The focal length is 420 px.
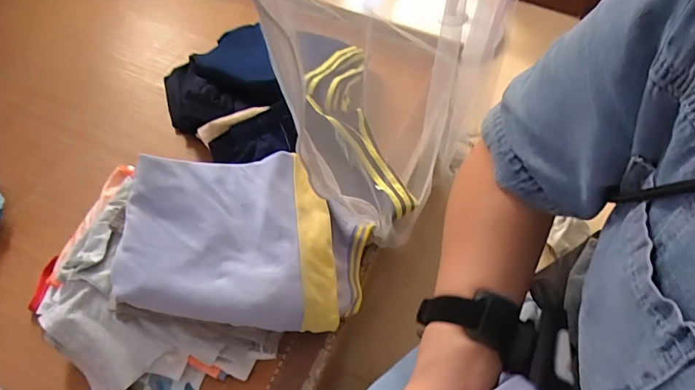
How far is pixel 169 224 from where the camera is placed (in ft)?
1.73

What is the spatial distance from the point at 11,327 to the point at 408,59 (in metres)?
0.83

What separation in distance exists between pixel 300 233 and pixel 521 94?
0.34 metres

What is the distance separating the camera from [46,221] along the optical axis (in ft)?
2.21

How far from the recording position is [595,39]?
22.9cm

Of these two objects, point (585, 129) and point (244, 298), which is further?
point (244, 298)

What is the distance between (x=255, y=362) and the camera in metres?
0.56

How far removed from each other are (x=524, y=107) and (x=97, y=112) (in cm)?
80.0

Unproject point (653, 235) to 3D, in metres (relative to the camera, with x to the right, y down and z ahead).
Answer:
(0.143, 0.019, 0.196)

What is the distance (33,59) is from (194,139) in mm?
431

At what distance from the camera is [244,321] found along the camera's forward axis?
0.51 m

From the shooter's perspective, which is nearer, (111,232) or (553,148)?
(553,148)

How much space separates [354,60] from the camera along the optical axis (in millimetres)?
801

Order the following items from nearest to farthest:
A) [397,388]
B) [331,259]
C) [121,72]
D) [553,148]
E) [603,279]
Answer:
[603,279]
[553,148]
[397,388]
[331,259]
[121,72]

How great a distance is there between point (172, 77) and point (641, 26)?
0.79m

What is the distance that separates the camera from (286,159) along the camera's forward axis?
589mm

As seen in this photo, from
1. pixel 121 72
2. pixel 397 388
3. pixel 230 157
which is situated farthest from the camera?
pixel 121 72

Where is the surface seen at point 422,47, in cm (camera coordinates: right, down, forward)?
(16.7, -33.1, 94.1)

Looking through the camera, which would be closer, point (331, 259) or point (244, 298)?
point (244, 298)

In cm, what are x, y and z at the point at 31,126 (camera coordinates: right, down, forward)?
(-57.9, -12.6, 77.9)

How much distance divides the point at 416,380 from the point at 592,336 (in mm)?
108

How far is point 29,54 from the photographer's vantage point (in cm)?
89.3

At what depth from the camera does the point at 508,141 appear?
30.6 cm
